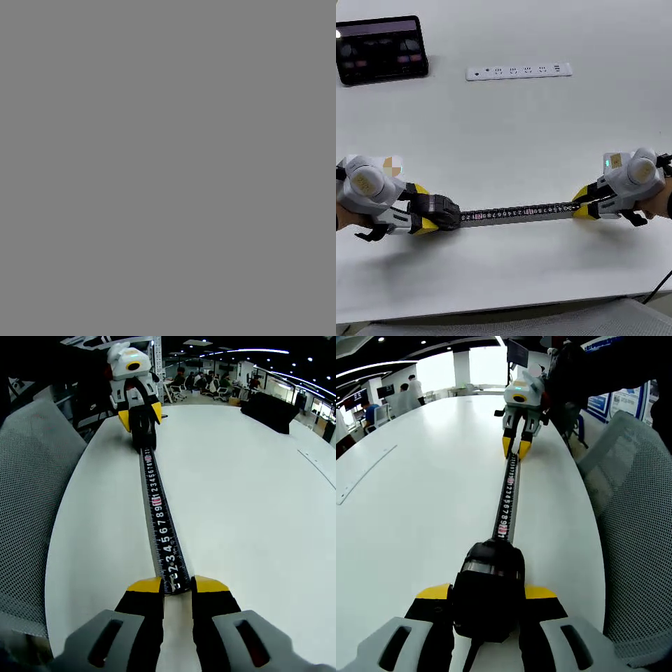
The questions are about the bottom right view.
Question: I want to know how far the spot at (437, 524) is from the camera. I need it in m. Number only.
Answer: 0.200

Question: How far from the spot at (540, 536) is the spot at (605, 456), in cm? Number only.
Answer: 25.2

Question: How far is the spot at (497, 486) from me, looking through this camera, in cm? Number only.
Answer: 25.7

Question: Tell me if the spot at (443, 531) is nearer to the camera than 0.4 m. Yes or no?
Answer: Yes.

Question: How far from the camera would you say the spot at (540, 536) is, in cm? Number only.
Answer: 19.5

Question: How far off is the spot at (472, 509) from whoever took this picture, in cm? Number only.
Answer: 22.1

